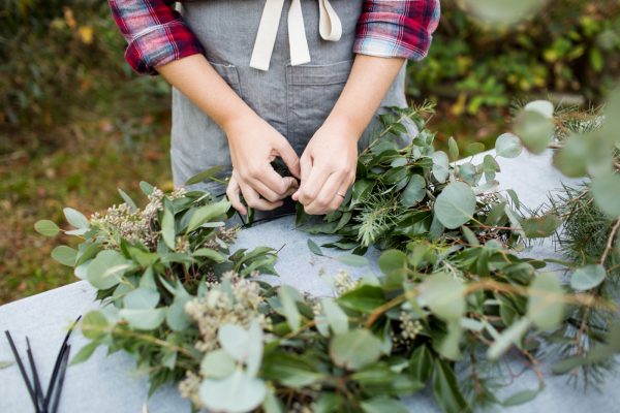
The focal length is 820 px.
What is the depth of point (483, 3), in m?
0.560
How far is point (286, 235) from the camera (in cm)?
109.9
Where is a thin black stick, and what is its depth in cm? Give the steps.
Pixel: (58, 364)
Endpoints: (43, 408), (80, 316)
Apparent size = sqrt((80 - 43)**2 + (408 - 316)**2) = 99 px
True size ~ 10.6 cm
Depth = focal length * true size / apparent size = 820 * 10.6 / 99 = 87.8 cm
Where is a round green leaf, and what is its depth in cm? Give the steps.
Pixel: (355, 349)
Endpoints: (330, 352), (380, 346)
Apparent size = sqrt((380 - 330)**2 + (352 - 346)**2) = 50 px
True size ~ 4.7 cm
Depth = focal length * true size / apparent size = 820 * 4.7 / 50 = 77.1 cm
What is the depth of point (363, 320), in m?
0.830
